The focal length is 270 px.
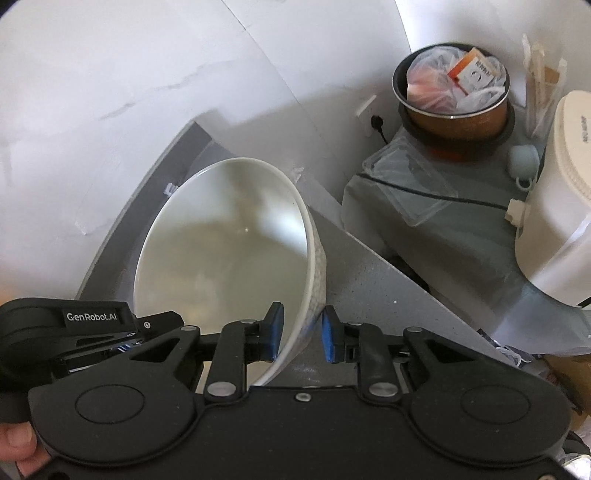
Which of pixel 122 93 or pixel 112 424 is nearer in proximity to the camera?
pixel 112 424

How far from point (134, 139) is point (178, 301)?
28.8cm

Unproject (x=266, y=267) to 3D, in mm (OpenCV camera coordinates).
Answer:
(-26, 16, 192)

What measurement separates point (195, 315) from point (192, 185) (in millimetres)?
92

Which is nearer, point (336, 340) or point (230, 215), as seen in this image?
point (336, 340)

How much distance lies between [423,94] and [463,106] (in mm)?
83

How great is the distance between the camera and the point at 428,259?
0.449 metres

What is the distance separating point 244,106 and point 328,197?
269mm

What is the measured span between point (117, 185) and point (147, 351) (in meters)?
0.381

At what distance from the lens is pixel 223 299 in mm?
196

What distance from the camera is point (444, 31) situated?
1.382 ft

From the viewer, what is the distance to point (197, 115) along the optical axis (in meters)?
0.368

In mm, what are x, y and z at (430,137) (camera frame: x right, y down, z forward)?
(226, -193, 428)

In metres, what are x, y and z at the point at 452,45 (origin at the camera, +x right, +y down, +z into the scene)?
(0.291, -0.390, 0.372)

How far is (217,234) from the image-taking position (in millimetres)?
195

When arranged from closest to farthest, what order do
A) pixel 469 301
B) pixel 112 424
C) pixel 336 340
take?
pixel 112 424
pixel 336 340
pixel 469 301

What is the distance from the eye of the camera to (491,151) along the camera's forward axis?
398 mm

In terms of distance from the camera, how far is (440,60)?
0.373m

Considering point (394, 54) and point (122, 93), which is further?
point (394, 54)

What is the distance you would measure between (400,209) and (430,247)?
0.280 feet

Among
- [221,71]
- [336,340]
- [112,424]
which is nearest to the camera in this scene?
[112,424]

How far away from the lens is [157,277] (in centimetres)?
17.7

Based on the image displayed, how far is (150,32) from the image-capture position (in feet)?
0.800
